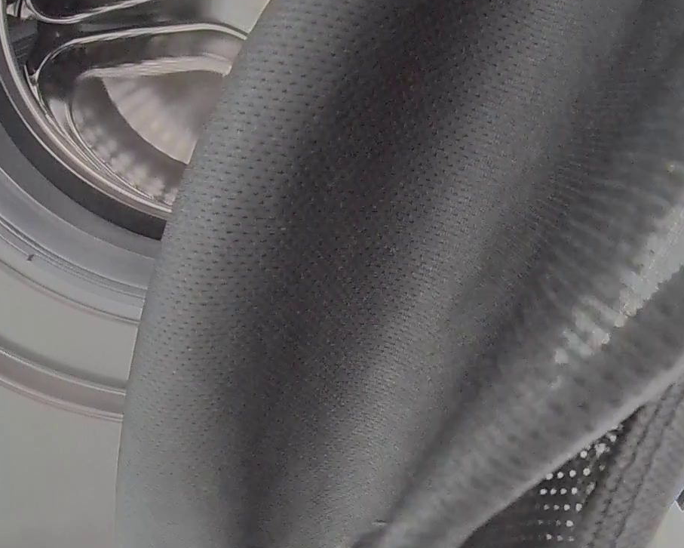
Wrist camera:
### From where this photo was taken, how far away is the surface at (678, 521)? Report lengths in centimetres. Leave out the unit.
44.1

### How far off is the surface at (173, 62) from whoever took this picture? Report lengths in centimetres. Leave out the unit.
37.5

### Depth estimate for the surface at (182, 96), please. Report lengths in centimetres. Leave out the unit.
40.3

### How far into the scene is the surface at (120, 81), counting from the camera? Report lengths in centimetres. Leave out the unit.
38.0

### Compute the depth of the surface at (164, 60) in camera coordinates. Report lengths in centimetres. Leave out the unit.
37.2

